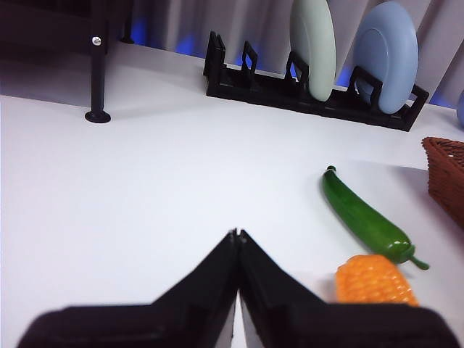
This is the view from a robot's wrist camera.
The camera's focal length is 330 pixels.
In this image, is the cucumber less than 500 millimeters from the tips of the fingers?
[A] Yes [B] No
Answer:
[A] Yes
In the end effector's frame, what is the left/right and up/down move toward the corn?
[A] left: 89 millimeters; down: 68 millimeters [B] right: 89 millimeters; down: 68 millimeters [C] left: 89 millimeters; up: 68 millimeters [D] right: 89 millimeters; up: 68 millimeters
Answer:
[B] right: 89 millimeters; down: 68 millimeters
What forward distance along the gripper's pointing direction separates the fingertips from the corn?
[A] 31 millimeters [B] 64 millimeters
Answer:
[B] 64 millimeters
